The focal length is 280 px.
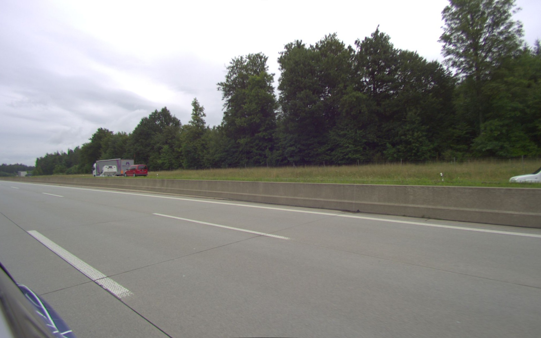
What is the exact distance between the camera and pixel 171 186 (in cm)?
2005

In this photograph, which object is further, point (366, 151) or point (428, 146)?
point (366, 151)

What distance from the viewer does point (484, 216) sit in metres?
7.80

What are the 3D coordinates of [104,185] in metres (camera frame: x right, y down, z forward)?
(-16.71, 1.78, 29.10)

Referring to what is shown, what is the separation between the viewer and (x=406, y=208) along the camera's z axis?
916cm

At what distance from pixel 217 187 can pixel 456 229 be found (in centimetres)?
1194

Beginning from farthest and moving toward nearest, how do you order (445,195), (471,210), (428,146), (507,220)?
(428,146)
(445,195)
(471,210)
(507,220)

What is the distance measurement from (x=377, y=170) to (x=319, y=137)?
943 inches

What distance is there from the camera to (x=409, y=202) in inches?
360

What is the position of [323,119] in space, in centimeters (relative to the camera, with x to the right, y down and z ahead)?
(1095, -904, 5351)

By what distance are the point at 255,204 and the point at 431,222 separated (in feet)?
23.4

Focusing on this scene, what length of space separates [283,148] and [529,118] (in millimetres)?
39378

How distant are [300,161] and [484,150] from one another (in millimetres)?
29006

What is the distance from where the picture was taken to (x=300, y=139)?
185 feet

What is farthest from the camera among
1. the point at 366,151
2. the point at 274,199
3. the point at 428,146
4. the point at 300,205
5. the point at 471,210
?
the point at 366,151

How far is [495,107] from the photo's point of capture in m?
36.8

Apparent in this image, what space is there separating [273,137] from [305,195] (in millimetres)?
54119

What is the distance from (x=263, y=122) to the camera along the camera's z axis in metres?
63.1

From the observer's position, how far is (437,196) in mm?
8600

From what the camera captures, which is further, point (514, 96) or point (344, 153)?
point (344, 153)

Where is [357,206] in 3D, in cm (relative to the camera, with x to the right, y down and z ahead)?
(332, 136, 1019)

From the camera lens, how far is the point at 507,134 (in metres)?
36.6

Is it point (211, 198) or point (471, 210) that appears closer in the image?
point (471, 210)
